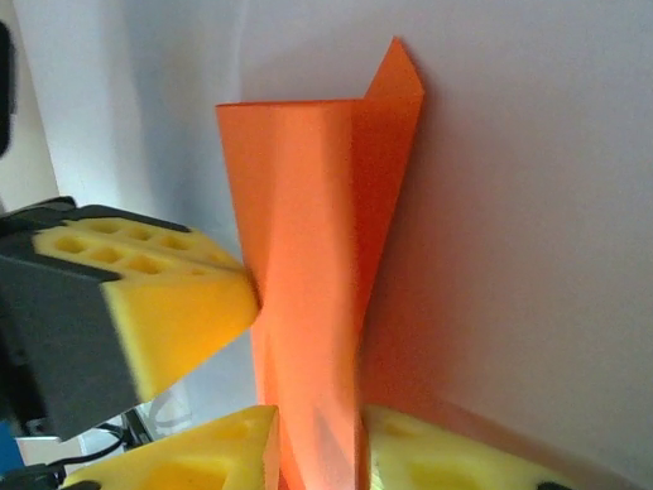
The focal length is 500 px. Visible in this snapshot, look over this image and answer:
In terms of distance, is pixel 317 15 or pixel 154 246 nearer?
pixel 317 15

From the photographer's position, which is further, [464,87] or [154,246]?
[154,246]

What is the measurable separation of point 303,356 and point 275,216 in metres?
0.034

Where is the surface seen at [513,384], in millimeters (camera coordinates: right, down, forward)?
(32, 24, 85)

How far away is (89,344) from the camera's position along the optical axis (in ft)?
0.413

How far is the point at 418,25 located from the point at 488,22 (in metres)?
0.014

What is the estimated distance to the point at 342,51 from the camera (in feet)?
0.333

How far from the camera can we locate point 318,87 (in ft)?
0.365

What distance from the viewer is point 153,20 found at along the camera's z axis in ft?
0.617

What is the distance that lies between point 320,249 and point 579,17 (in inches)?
2.26

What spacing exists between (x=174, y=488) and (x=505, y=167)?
6.9 centimetres

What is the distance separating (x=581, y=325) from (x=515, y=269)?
0.041 feet

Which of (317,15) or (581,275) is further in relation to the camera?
(317,15)

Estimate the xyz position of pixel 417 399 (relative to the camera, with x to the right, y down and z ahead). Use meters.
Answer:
(0.020, 0.034, 0.109)

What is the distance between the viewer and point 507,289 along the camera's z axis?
82 millimetres

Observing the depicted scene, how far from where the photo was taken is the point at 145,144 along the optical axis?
0.235 meters

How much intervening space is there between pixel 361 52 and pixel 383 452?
7.2 cm

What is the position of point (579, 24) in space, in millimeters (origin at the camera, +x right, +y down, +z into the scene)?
(32, -28, 63)

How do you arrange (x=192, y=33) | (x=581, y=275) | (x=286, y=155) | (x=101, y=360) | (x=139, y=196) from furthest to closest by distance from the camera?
1. (x=139, y=196)
2. (x=192, y=33)
3. (x=101, y=360)
4. (x=286, y=155)
5. (x=581, y=275)

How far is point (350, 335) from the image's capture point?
99mm

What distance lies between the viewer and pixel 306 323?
11.4cm

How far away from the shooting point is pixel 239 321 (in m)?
0.139

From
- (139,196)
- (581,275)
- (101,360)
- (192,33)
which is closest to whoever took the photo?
(581,275)
